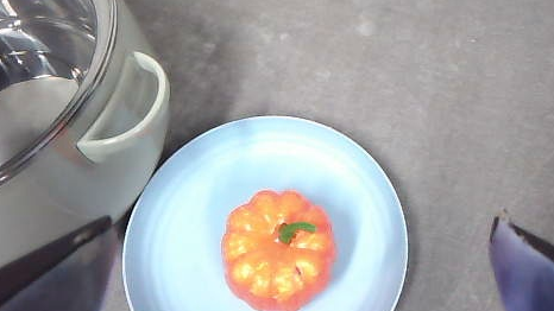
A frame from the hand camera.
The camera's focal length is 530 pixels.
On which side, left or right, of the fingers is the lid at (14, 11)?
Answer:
left
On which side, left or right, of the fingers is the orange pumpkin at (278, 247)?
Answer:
left
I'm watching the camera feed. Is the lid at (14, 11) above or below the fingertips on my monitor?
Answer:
above
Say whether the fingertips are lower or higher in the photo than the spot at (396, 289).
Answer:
higher
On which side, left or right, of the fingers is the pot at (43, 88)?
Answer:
left
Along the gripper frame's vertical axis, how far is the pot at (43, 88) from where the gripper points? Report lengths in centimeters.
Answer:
down 6.5 centimeters
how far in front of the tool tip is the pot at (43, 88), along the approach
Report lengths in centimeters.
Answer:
about 33.4 centimeters
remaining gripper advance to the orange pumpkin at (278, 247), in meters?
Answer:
about 0.176 meters
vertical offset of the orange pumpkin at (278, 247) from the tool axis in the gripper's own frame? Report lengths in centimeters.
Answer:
down 12.3 centimeters
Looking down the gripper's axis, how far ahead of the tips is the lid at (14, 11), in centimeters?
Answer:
about 31.7 centimeters
